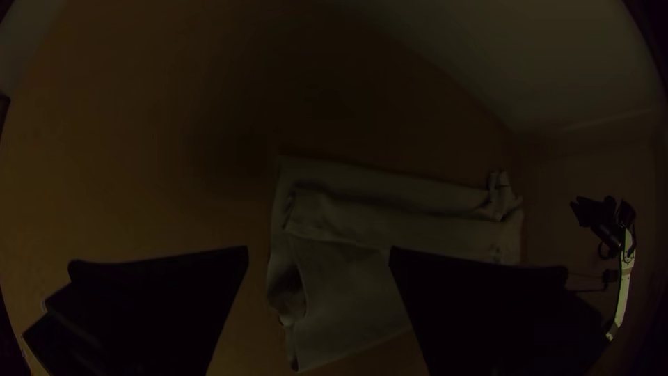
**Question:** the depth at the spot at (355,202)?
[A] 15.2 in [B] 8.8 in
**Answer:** B

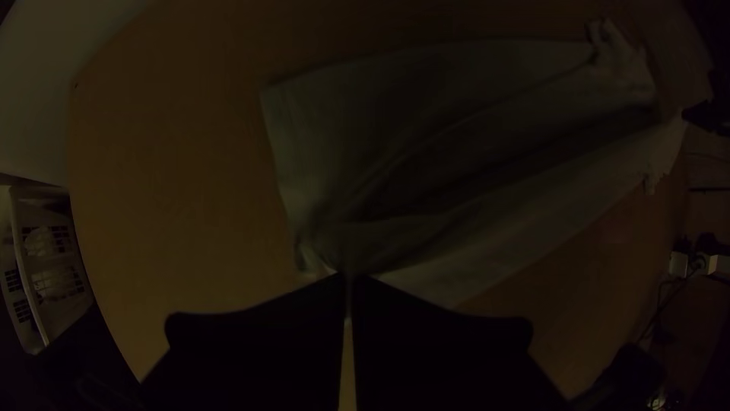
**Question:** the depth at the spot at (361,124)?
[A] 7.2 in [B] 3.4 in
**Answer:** A

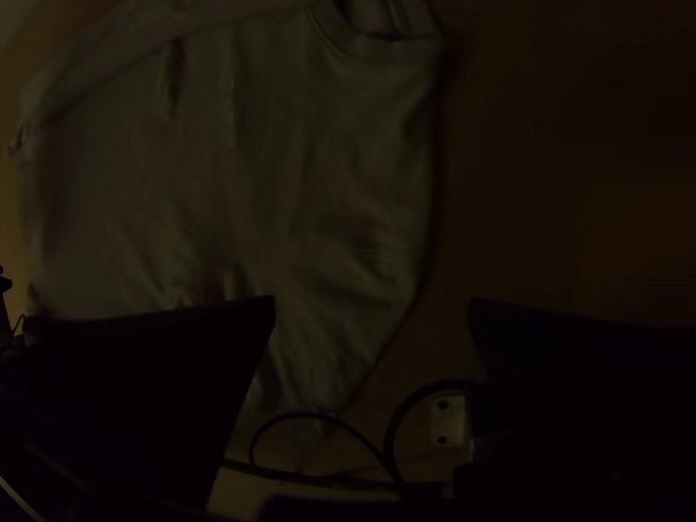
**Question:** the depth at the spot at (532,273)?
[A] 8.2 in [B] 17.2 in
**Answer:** A

